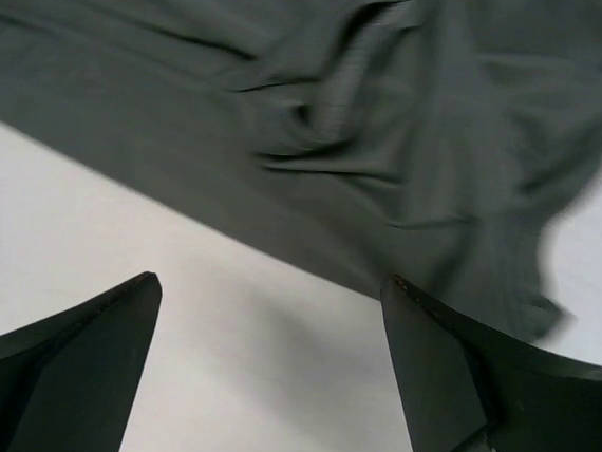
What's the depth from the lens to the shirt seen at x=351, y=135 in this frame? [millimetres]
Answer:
around 238 mm
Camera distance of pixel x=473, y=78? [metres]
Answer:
around 0.236 m
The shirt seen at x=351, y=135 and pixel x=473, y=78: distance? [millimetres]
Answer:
around 75 mm
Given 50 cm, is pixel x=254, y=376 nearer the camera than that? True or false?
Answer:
true
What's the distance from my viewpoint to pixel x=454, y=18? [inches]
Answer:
around 9.3 in
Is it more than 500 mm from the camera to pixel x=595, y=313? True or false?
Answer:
false
